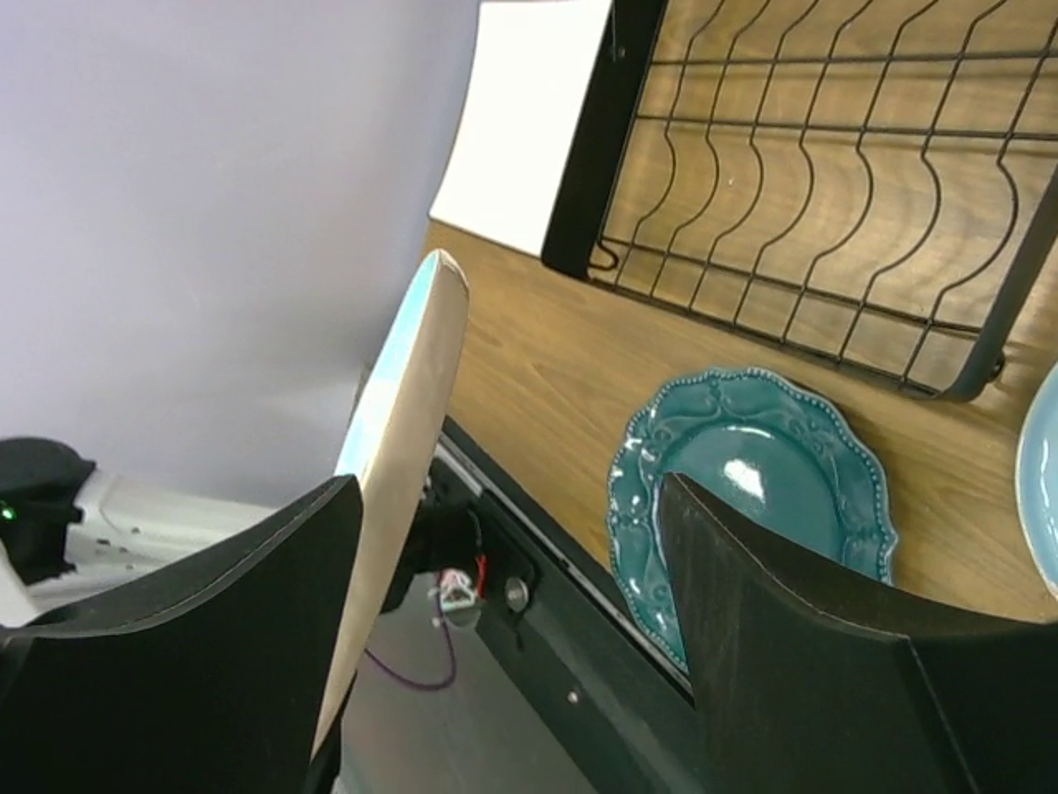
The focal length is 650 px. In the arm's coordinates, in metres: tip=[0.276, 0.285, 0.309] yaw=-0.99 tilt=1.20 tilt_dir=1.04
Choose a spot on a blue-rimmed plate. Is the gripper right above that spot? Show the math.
Blue-rimmed plate: at (748, 434)
Going straight down, the gripper lands at: (935, 476)
Gap right in the picture ≈ -0.104 m
Gap up in the picture ≈ 0.029 m
Picture right, in the arm's axes = (cos(yaw), sin(yaw)) = (cos(-0.99), sin(-0.99)) = (0.549, -0.836)
Picture up, in the arm's axes = (-sin(yaw), cos(yaw)) = (0.836, 0.549)
Move = gap right * picture right + gap up * picture up = -0.104 * (0.549, -0.836) + 0.029 * (0.836, 0.549) = (-0.033, 0.103) m
Target = tip + move = (0.276, 0.285) + (-0.033, 0.103) = (0.243, 0.388) m
Length of the move = sqrt((-0.033)^2 + 0.103^2) = 0.108 m
Lined up (within 0.02 m)? 0.108 >= 0.02, so no
